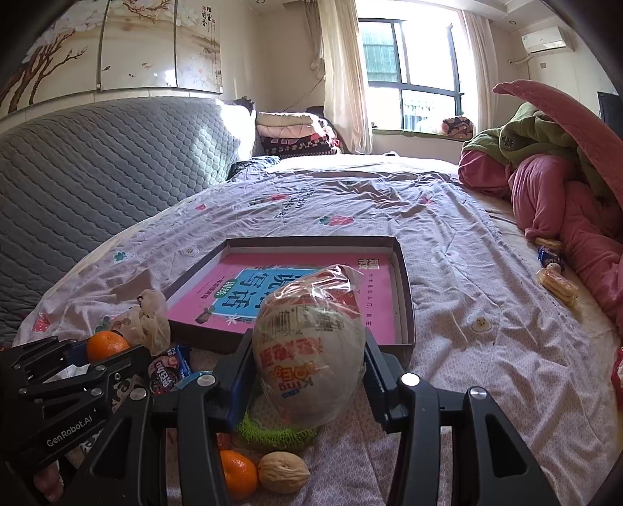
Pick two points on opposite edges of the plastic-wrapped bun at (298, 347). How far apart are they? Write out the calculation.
Actual span: about 4.5 cm
Opposite edges: (252, 352), (365, 342)
Span in the image = sqrt((365 - 252)^2 + (352 - 342)^2) = 113 px
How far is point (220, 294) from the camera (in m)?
0.320
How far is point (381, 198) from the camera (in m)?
0.619
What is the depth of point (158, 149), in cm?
79.4
